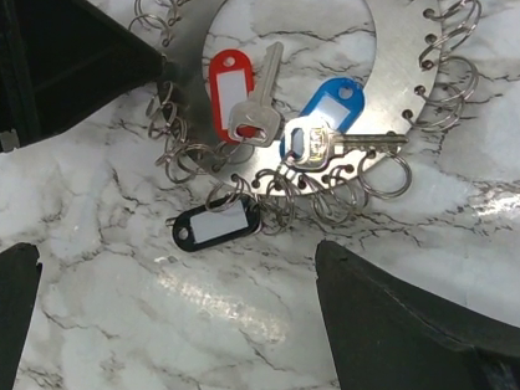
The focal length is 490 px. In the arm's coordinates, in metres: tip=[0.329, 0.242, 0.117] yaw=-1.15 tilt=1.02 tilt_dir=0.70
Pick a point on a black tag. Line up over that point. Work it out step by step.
Black tag: pixel (215, 224)
Spot straight below the gripper: (266, 246)
Offset right in the picture: about -0.026 m
Offset up in the picture: about 0.011 m
Picture right, in the arm's axes = (cos(yaw), sin(yaw)) = (cos(-1.15), sin(-1.15)) = (0.408, -0.913)
Picture up, in the arm's axes = (-sin(yaw), cos(yaw)) = (0.913, 0.408)
Move = offset right * picture right + offset up * picture up = -0.026 * (0.408, -0.913) + 0.011 * (0.913, 0.408) = (-0.001, 0.028) m
Goal = tip + move = (0.329, 0.242) + (-0.001, 0.028) = (0.328, 0.270) m
Distance to move = sqrt((-0.001)^2 + 0.028^2) = 0.028 m
Lined up to begin with (within 0.02 m)? 0.028 >= 0.02, so no
